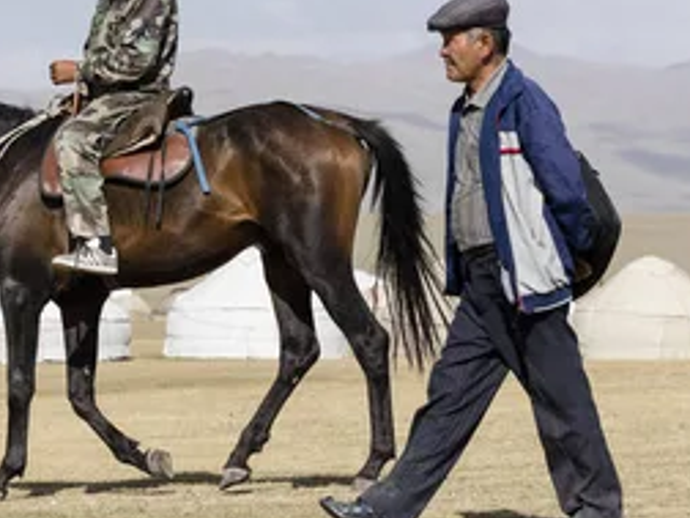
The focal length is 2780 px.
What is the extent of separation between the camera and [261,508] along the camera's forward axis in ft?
46.2

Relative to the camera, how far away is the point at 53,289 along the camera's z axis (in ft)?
52.2

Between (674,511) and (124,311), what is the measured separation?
58.0 meters

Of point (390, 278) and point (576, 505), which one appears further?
point (390, 278)

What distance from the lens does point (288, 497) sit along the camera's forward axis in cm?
1482

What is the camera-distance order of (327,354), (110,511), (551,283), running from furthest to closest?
(327,354)
(110,511)
(551,283)

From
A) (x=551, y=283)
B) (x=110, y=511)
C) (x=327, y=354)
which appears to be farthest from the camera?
(x=327, y=354)

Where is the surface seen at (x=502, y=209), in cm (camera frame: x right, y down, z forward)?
(65, -21, 1158)

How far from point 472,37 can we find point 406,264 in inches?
182

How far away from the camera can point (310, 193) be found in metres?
15.3

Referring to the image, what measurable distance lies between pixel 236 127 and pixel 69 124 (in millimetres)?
935

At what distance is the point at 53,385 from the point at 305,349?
3352cm

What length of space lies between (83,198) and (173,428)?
10.6 m

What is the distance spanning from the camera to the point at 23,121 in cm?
1626

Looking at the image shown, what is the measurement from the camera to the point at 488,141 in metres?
11.6

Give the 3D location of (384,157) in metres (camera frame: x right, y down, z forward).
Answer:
(0.22, -0.57, 15.72)

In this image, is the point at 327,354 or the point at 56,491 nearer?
the point at 56,491

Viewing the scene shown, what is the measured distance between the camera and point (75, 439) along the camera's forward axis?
2408 cm

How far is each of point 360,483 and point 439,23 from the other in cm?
420

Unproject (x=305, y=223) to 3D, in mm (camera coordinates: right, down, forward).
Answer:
(-219, -196, 15326)

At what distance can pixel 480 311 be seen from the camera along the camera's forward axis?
1193 centimetres

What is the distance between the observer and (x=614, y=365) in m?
53.0
